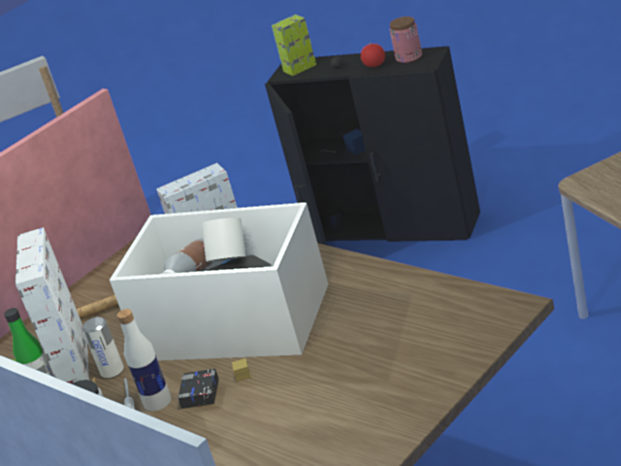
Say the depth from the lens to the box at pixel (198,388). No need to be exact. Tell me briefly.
Around 2.5 m.
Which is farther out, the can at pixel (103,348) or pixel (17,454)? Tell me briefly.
Farther: the can at pixel (103,348)
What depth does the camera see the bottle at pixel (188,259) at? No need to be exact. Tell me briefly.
Roughly 2.7 m.
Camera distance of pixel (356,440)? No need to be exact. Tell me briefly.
Looks like 2.3 m.
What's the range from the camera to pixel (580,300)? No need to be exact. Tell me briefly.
Around 3.6 m.
